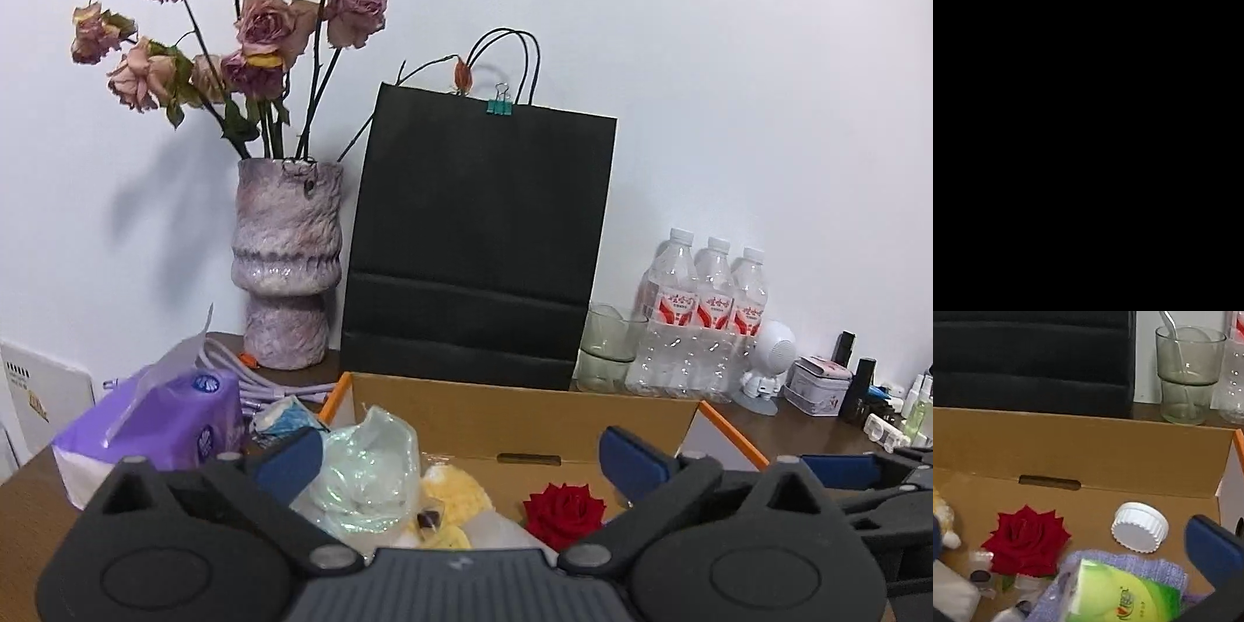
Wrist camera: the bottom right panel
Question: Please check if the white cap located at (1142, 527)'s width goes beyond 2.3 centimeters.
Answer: yes

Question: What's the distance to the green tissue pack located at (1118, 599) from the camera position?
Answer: 20.1 centimeters

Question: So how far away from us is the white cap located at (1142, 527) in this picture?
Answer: 26.7 centimeters

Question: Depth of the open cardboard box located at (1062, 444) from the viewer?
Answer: 35.2 centimeters

